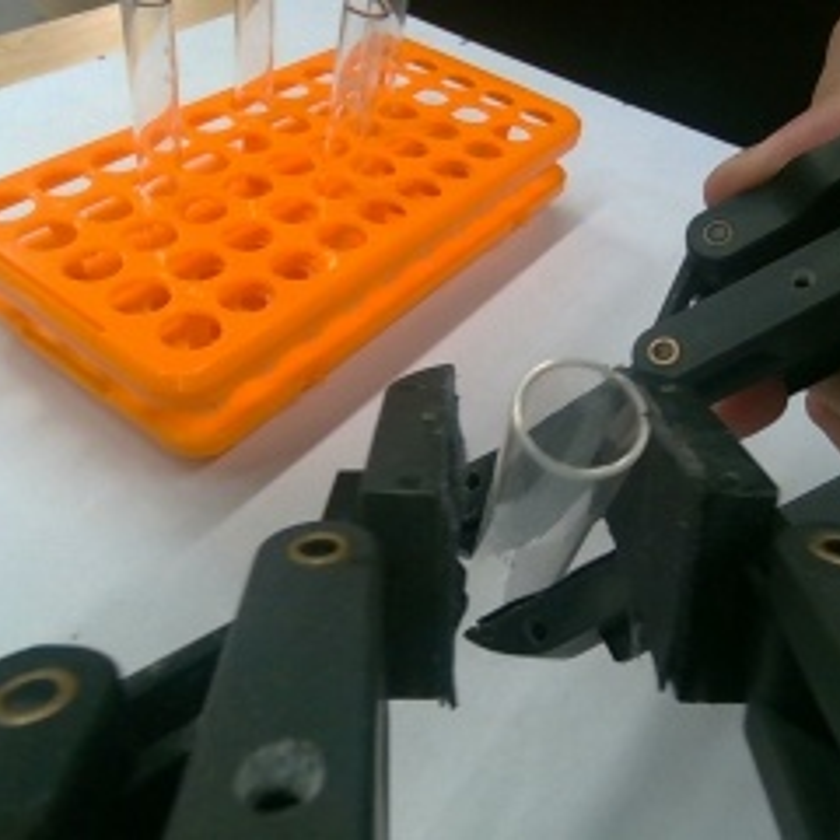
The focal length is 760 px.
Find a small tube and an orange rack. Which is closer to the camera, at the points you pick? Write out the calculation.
Small tube: at (250, 89), depth ~ 31.8 cm
Orange rack: at (194, 281), depth ~ 25.2 cm
Compare the depths: 25.2 < 31.8
Closer: orange rack
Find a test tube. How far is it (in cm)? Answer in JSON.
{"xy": [159, 124], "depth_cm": 25.4}
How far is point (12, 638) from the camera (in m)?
0.206
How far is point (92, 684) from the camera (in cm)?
5.9
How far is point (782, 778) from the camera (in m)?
0.070
